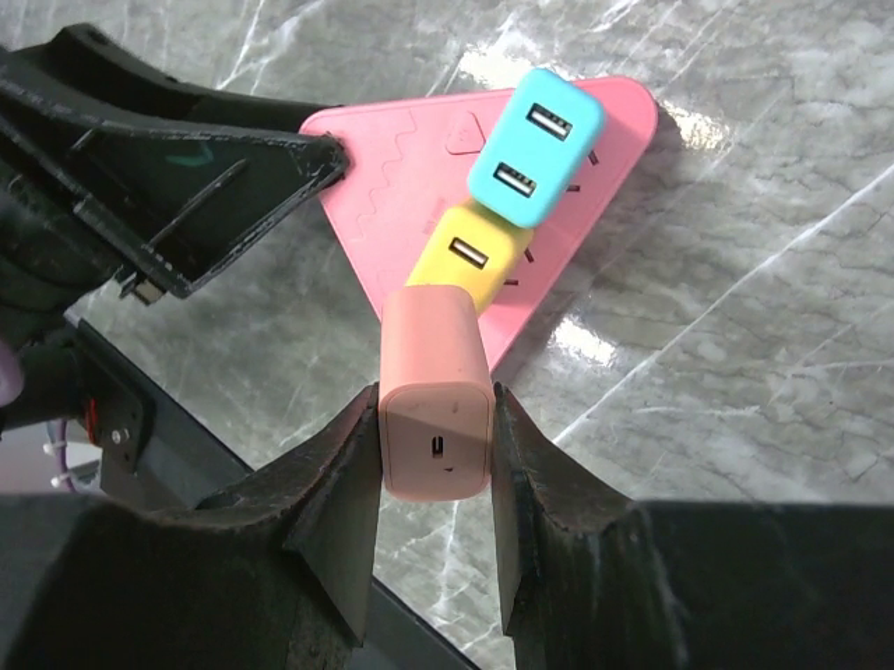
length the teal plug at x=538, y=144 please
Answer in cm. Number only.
4.0
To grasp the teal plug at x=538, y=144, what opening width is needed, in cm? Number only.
2.6
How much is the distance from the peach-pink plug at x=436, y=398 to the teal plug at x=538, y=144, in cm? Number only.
7.7
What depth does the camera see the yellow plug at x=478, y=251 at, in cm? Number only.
16.7
